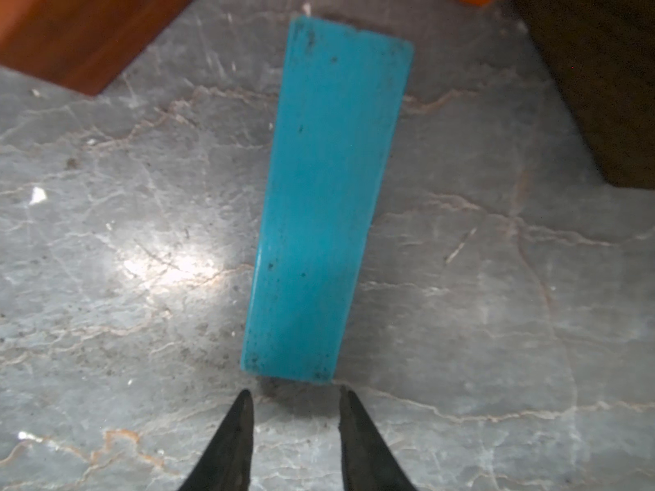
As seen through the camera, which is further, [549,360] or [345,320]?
[549,360]

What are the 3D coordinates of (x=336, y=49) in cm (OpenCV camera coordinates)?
(0.2, -4.2, 6.4)

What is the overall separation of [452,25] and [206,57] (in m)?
0.068

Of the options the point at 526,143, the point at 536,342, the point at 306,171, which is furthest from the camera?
the point at 536,342

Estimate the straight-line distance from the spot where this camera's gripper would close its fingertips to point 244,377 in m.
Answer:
0.024

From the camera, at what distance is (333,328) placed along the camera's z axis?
82 millimetres

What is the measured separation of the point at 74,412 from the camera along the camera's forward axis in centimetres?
9.6

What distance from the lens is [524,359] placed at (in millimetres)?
112

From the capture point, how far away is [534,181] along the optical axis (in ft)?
0.307

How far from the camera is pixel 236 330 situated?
0.095 metres

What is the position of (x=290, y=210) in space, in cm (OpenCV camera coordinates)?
(-1.0, -0.9, 7.2)

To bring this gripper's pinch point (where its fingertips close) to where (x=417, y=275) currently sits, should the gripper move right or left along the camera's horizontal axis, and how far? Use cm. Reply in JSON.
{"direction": "right", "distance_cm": 3.9}

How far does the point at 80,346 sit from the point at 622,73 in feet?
0.568

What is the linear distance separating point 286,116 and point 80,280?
0.084m

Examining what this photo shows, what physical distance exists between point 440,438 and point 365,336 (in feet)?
0.186

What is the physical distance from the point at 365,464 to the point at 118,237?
92 millimetres

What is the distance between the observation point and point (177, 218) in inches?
3.25

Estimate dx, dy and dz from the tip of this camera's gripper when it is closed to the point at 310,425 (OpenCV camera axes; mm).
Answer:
(2, 16, 15)

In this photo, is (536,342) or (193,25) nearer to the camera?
(193,25)

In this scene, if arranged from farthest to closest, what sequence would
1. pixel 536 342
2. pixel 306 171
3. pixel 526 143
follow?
pixel 536 342
pixel 526 143
pixel 306 171

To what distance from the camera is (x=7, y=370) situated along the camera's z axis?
0.089m

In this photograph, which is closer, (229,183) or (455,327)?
(229,183)

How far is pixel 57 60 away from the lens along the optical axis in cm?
5.3

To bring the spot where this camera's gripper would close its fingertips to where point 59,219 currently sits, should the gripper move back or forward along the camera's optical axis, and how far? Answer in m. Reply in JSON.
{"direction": "back", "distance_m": 0.017}

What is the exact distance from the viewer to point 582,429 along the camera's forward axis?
0.409 feet

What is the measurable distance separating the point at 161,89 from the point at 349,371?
106 mm

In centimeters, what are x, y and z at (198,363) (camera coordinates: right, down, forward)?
(-4.8, 4.0, 9.7)
